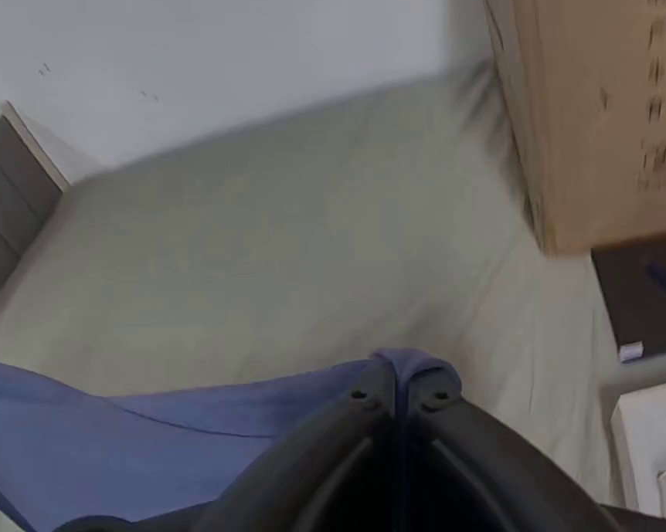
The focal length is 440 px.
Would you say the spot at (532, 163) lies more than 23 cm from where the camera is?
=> yes
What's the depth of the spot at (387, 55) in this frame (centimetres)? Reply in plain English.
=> Somewhere near 94.4 cm.
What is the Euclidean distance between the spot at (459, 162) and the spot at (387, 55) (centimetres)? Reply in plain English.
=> I get 39.8 cm.
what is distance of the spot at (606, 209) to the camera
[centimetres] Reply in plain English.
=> Approximately 45.6 cm.
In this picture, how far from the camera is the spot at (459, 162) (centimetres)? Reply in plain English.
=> The depth is 72.0 cm.
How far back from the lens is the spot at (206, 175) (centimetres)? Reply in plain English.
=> I'd say 103.9 cm.
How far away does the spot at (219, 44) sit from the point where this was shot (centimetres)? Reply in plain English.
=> About 98.6 cm.
